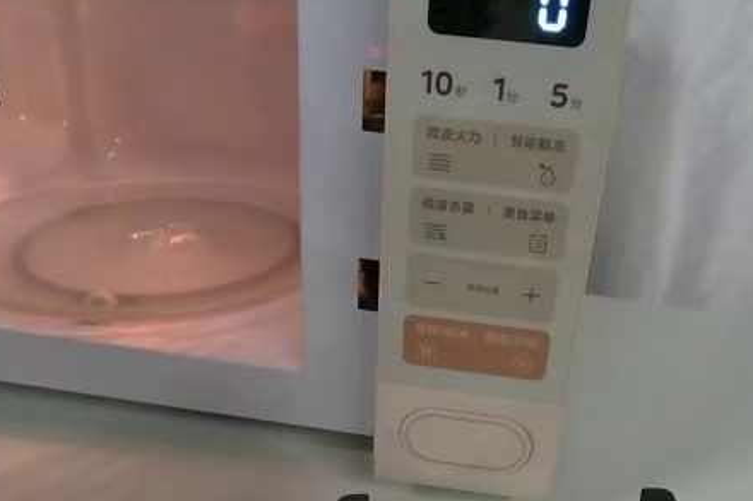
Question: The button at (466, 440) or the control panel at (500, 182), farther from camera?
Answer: The button.

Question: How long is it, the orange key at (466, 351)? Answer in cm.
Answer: 5.9 centimetres.

